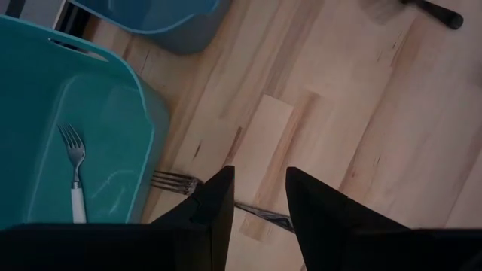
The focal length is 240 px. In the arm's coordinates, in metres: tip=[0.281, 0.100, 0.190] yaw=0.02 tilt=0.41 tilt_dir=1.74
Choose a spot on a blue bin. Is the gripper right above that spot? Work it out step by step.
Blue bin: at (179, 23)
Going straight down, the gripper lands at: (262, 162)
Offset right in the image ≈ -0.064 m
Offset up in the image ≈ 0.115 m
Image right, in the arm's axes = (cos(yaw), sin(yaw)) = (cos(0.02), sin(0.02)) = (1.000, 0.020)
Image up, in the arm's axes = (-sin(yaw), cos(yaw)) = (-0.020, 1.000)
Move = offset right * image right + offset up * image up = -0.064 * (1.000, 0.020) + 0.115 * (-0.020, 1.000) = (-0.066, 0.114) m
Target = tip + move = (0.281, 0.100) + (-0.066, 0.114) = (0.215, 0.214) m
Length of the move = sqrt((-0.066)^2 + 0.114^2) = 0.132 m
Lined up (within 0.02 m)? 0.132 >= 0.02, so no
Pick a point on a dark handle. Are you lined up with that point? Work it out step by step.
Dark handle: at (447, 16)
Going straight down, the gripper lands at: (262, 162)
Offset right in the image ≈ 0.227 m
Offset up in the image ≈ 0.176 m
Image right, in the arm's axes = (cos(yaw), sin(yaw)) = (cos(0.02), sin(0.02)) = (1.000, 0.020)
Image up, in the arm's axes = (-sin(yaw), cos(yaw)) = (-0.020, 1.000)
Move = offset right * image right + offset up * image up = 0.227 * (1.000, 0.020) + 0.176 * (-0.020, 1.000) = (0.223, 0.181) m
Target = tip + move = (0.281, 0.100) + (0.223, 0.181) = (0.504, 0.281) m
Length of the move = sqrt(0.223^2 + 0.181^2) = 0.287 m
Lined up (within 0.02 m)? 0.287 >= 0.02, so no
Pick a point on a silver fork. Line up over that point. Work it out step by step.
Silver fork: at (74, 144)
Going straight down, the gripper lands at: (262, 162)
Offset right in the image ≈ -0.244 m
Offset up in the image ≈ 0.025 m
Image right, in the arm's axes = (cos(yaw), sin(yaw)) = (cos(0.02), sin(0.02)) = (1.000, 0.020)
Image up, in the arm's axes = (-sin(yaw), cos(yaw)) = (-0.020, 1.000)
Move = offset right * image right + offset up * image up = -0.244 * (1.000, 0.020) + 0.025 * (-0.020, 1.000) = (-0.244, 0.020) m
Target = tip + move = (0.281, 0.100) + (-0.244, 0.020) = (0.037, 0.120) m
Length of the move = sqrt((-0.244)^2 + 0.020^2) = 0.245 m
Lined up already (within 0.02 m)? 0.245 >= 0.02, so no
